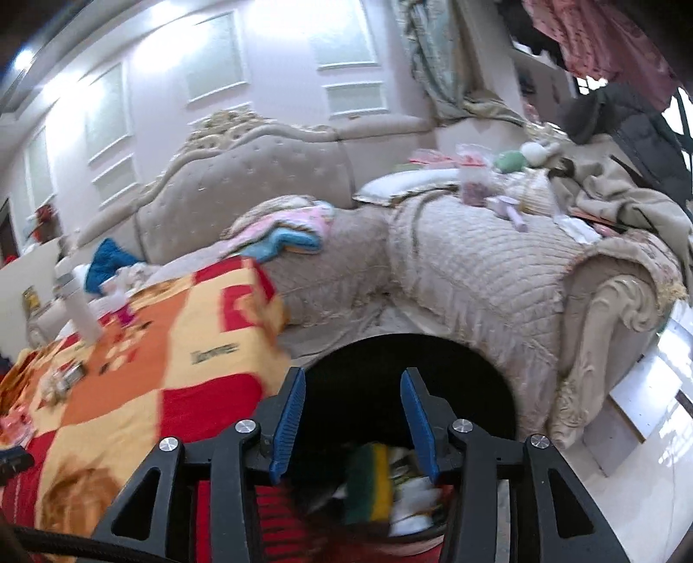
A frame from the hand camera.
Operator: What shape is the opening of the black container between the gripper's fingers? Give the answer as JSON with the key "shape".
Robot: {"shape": "round"}
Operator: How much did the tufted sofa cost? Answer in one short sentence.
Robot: I can't tell the sofa's price from the photo.
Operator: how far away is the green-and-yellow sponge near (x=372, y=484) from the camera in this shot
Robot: The z-distance from the camera to the green-and-yellow sponge near (x=372, y=484) is 9.8 inches.
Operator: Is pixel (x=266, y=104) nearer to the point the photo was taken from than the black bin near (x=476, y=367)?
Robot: no
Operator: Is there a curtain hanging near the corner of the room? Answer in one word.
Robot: Yes
